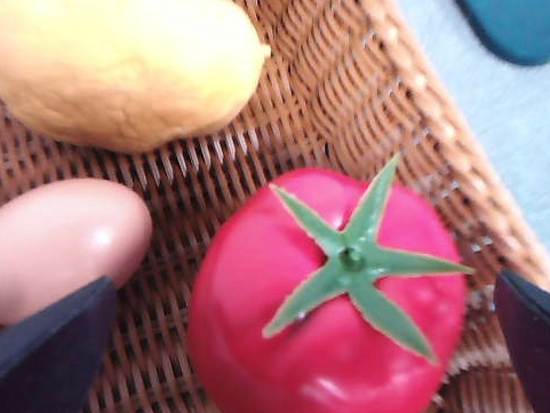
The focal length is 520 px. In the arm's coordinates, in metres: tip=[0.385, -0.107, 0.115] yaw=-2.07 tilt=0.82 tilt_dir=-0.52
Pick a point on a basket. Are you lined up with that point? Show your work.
Basket: pixel (413, 82)
Going straight down, the gripper lands at: (310, 292)
Offset right in the picture ≈ 0.035 m
Offset up in the picture ≈ 0.075 m
Picture right, in the arm's axes = (cos(yaw), sin(yaw)) = (cos(-2.07), sin(-2.07)) = (-0.479, -0.878)
Picture up, in the arm's axes = (-sin(yaw), cos(yaw)) = (0.878, -0.479)
Move = offset right · picture right + offset up · picture up = 0.035 · (-0.479, -0.878) + 0.075 · (0.878, -0.479) = (0.049, -0.067) m
Goal = tip + move = (0.385, -0.107) + (0.049, -0.067) = (0.434, -0.174) m
Distance to move = √(0.049² + (-0.067)²) = 0.083 m
Lined up (within 0.02 m)? 0.083 ≥ 0.02, so no
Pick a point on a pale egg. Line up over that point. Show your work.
Pale egg: pixel (53, 248)
Going straight down, the gripper lands at: (310, 292)
Offset right in the picture ≈ -0.079 m
Offset up in the picture ≈ 0.020 m
Picture right, in the arm's axes = (cos(yaw), sin(yaw)) = (cos(-2.07), sin(-2.07)) = (-0.479, -0.878)
Picture up, in the arm's axes = (-sin(yaw), cos(yaw)) = (0.878, -0.479)
Move = offset right · picture right + offset up · picture up = -0.079 · (-0.479, -0.878) + 0.020 · (0.878, -0.479) = (0.055, 0.060) m
Goal = tip + move = (0.385, -0.107) + (0.055, 0.060) = (0.440, -0.047) m
Distance to move = √(0.055² + 0.060²) = 0.081 m
Already lined up (within 0.02 m)? 0.081 ≥ 0.02, so no
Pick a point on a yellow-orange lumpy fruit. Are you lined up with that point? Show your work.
Yellow-orange lumpy fruit: pixel (121, 54)
Going straight down, the gripper lands at: (310, 292)
Offset right in the picture ≈ -0.060 m
Offset up in the picture ≈ 0.078 m
Picture right, in the arm's axes = (cos(yaw), sin(yaw)) = (cos(-2.07), sin(-2.07)) = (-0.479, -0.878)
Picture up, in the arm's axes = (-sin(yaw), cos(yaw)) = (0.878, -0.479)
Move = offset right · picture right + offset up · picture up = -0.060 · (-0.479, -0.878) + 0.078 · (0.878, -0.479) = (0.097, 0.015) m
Goal = tip + move = (0.385, -0.107) + (0.097, 0.015) = (0.482, -0.092) m
Distance to move = √(0.097² + 0.015²) = 0.098 m
Lined up (within 0.02 m)? 0.098 ≥ 0.02, so no
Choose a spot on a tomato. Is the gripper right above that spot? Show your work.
Tomato: pixel (321, 344)
Going straight down, the gripper lands at: (310, 292)
Offset right in the picture ≈ 0.003 m
Offset up in the picture ≈ -0.011 m
Picture right, in the arm's axes = (cos(yaw), sin(yaw)) = (cos(-2.07), sin(-2.07)) = (-0.479, -0.878)
Picture up, in the arm's axes = (-sin(yaw), cos(yaw)) = (0.878, -0.479)
Move = offset right · picture right + offset up · picture up = 0.003 · (-0.479, -0.878) + (-0.011) · (0.878, -0.479) = (-0.011, 0.003) m
Goal = tip + move = (0.385, -0.107) + (-0.011, 0.003) = (0.374, -0.104) m
Distance to move = √((-0.011)² + 0.003²) = 0.011 m
Lined up (within 0.02 m)? 0.011 < 0.02, so yes
